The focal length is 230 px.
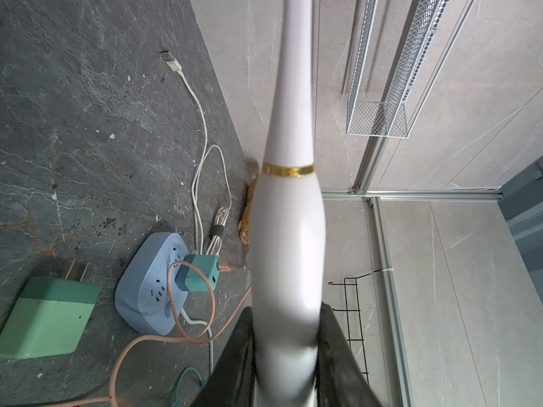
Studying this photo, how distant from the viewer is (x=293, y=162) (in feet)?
0.197

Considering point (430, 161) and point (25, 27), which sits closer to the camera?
point (25, 27)

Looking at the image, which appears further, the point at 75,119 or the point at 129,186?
the point at 129,186

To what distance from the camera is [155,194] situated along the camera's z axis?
312 mm

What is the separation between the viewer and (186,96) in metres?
0.378

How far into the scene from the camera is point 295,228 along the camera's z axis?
0.207 feet

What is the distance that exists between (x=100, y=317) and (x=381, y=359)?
72.2 centimetres

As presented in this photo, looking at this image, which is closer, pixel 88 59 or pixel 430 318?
pixel 88 59

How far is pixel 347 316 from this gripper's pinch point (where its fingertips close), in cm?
72.7

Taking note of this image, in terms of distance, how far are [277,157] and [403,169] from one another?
0.825 metres

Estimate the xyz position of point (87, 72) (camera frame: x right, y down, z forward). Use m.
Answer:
(-0.166, -0.112, 0.215)

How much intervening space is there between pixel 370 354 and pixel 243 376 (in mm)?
763

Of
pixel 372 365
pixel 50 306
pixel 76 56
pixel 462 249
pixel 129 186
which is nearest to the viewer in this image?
pixel 50 306

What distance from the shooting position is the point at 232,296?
635mm

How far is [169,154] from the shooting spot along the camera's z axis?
0.338 metres

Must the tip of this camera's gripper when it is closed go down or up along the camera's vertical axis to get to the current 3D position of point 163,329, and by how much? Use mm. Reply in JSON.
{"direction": "down", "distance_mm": 90}

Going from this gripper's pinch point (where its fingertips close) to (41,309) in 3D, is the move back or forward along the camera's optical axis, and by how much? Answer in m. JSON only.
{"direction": "forward", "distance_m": 0.067}

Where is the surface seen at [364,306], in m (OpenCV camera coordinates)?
(0.302, 0.310, 0.725)

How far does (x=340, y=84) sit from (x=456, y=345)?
756mm

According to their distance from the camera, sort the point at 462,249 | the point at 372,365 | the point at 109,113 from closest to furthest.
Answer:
the point at 109,113
the point at 372,365
the point at 462,249

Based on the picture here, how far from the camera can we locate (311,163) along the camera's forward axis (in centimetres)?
6.3

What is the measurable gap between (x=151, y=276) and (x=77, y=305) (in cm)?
7.6

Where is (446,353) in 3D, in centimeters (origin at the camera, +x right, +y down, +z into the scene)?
(50.3, 40.3, 63.4)

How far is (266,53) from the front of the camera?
465mm

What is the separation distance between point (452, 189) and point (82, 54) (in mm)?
1050

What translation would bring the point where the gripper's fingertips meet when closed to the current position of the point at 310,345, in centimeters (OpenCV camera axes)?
(0.6, -0.4, -2.3)

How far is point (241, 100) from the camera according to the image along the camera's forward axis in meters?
0.568
